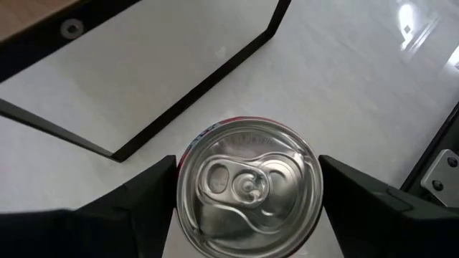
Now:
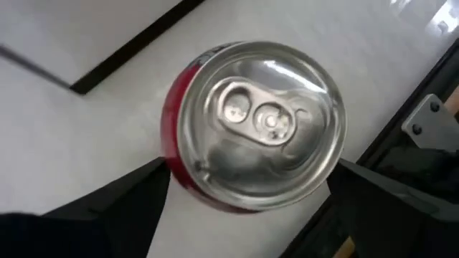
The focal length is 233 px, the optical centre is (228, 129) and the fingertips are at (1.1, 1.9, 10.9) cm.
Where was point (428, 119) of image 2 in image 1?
[448, 174]
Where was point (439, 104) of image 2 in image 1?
[457, 159]
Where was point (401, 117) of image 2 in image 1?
[419, 173]
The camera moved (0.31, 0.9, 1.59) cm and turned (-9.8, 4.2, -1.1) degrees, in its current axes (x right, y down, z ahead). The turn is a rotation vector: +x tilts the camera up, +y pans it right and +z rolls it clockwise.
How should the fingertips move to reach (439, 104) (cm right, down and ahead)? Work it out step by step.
Same point in image 1: (457, 159)
Lens distortion: too large to triangulate
Depth by eye ≈ 21.3 cm
Right of the camera ≈ 19.6 cm
Down from the camera ≈ -2.3 cm
Offset = (right, down, depth) - fingertips = (19.6, -2.3, 21.3) - (1.1, 1.9, 10.9) = (18.5, -4.2, 10.4) cm
If I closed now, would that point be between the fingertips? no
